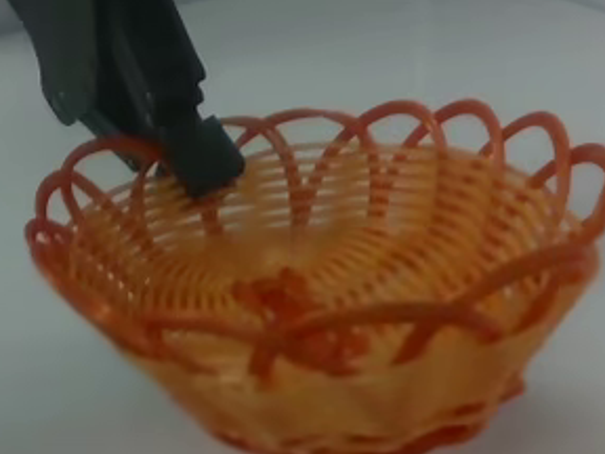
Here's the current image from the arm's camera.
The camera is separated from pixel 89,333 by 43 cm.
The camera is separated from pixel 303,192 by 39 cm.
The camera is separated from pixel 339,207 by 39 cm.
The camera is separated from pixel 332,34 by 75 cm.
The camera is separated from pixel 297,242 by 39 cm.
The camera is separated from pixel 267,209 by 39 cm.
